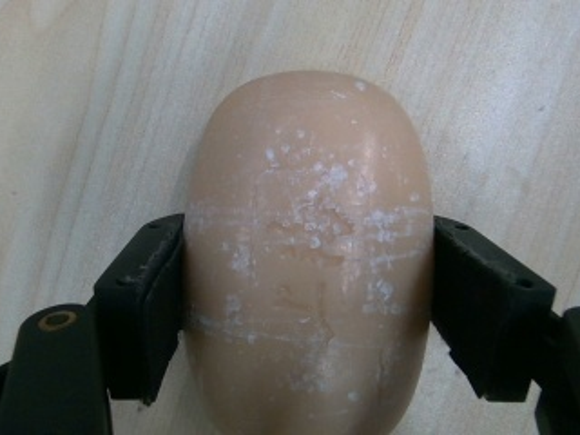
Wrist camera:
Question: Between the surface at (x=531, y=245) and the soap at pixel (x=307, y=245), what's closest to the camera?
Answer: The soap at pixel (x=307, y=245) is closer.

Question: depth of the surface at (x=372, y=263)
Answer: It's 7.4 centimetres away.

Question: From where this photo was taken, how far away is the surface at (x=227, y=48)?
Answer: Somewhere near 10.8 centimetres.

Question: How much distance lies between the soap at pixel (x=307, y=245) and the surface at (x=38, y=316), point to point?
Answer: About 4.8 centimetres, straight-line.

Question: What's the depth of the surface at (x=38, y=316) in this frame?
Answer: Somewhere near 6.4 centimetres.

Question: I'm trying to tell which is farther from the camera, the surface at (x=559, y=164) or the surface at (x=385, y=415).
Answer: The surface at (x=559, y=164), by depth.

